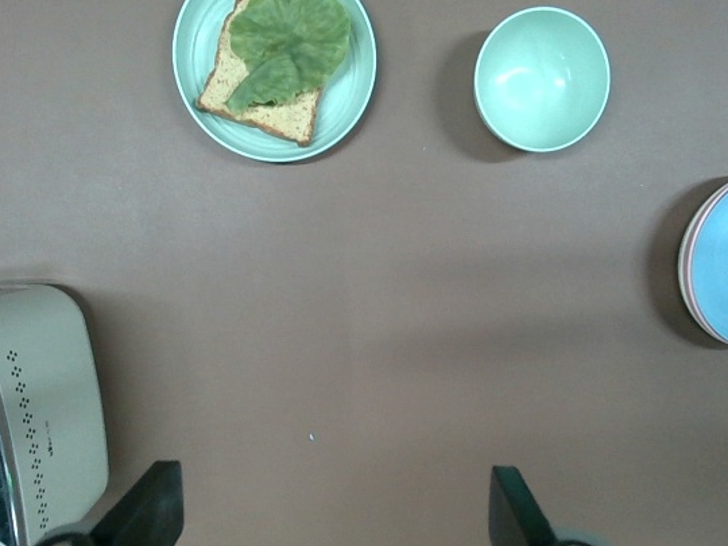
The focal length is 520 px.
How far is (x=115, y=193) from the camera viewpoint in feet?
1.802

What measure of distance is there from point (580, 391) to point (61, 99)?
2.110 ft

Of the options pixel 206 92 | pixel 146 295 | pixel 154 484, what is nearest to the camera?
pixel 154 484

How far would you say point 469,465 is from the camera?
0.595 meters

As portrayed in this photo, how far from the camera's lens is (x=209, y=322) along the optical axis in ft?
1.856

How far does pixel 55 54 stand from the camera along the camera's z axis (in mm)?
535

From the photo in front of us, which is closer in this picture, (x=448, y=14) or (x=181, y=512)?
(x=181, y=512)

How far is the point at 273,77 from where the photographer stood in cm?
51.5

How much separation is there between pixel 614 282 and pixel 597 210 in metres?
0.083

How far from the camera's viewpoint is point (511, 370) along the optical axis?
0.588 metres

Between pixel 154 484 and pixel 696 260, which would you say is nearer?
pixel 154 484

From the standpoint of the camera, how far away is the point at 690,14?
0.567m

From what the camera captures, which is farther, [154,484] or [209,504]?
[209,504]

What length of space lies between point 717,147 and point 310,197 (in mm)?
456

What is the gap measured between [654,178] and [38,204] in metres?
0.663

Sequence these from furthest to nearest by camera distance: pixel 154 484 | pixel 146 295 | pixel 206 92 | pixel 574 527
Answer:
1. pixel 574 527
2. pixel 146 295
3. pixel 206 92
4. pixel 154 484

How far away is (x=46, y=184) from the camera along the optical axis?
21.44 inches

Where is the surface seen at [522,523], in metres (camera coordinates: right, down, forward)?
(0.036, 0.057, 0.116)

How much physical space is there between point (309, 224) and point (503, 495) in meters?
0.455

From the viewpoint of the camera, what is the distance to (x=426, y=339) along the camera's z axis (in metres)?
0.579

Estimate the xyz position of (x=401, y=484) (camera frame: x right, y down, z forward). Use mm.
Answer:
(43, 245, 592)

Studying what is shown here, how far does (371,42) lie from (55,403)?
1.498ft

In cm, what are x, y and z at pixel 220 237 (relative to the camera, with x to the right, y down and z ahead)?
(-15.2, -3.7, 55.9)
